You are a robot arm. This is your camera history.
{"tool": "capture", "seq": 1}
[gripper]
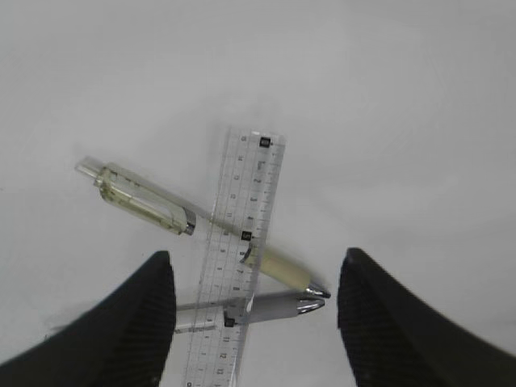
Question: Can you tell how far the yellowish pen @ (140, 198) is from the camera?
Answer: Roughly 19.8 centimeters

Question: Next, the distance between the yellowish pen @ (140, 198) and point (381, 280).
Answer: Roughly 13.5 centimeters

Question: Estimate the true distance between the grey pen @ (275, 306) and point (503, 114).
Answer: Roughly 16.0 centimeters

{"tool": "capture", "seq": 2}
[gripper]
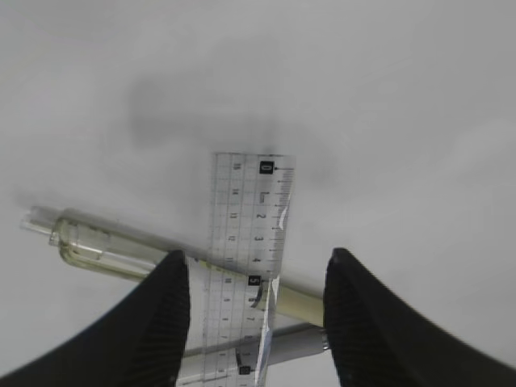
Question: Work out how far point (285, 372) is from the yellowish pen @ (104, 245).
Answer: Roughly 11.4 centimeters

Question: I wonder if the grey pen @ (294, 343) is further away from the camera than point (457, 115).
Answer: Yes

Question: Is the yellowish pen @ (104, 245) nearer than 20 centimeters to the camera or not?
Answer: Yes

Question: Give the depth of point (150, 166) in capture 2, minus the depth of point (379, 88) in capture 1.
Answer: -5.3 centimeters

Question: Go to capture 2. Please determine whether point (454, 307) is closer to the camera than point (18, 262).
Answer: No

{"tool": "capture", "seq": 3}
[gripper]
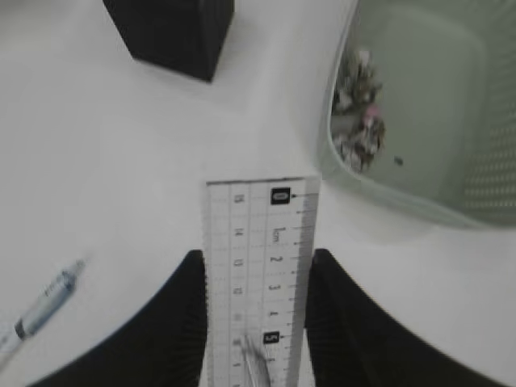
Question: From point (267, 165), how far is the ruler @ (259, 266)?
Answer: Roughly 23.1 centimeters

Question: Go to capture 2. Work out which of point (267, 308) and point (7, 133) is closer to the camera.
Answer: Point (7, 133)

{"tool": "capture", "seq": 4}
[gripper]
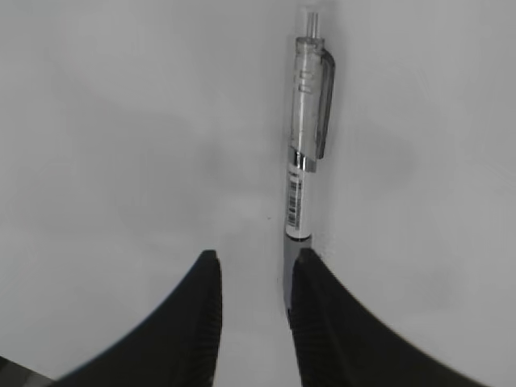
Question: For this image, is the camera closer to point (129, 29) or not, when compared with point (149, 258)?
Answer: Yes

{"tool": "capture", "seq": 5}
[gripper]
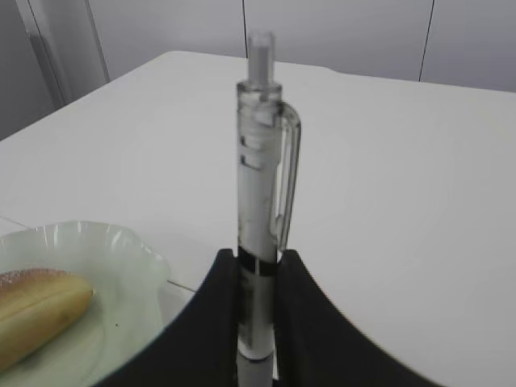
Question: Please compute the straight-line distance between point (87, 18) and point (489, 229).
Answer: Roughly 117.0 centimeters

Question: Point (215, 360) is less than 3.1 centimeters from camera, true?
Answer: No

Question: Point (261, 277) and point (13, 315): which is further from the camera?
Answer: Point (13, 315)

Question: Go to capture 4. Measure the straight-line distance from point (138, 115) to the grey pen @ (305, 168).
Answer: Roughly 7.2 centimeters

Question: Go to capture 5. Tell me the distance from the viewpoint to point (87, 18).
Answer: Roughly 114.7 centimeters

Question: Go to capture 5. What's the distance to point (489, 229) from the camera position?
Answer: Roughly 43.1 centimeters

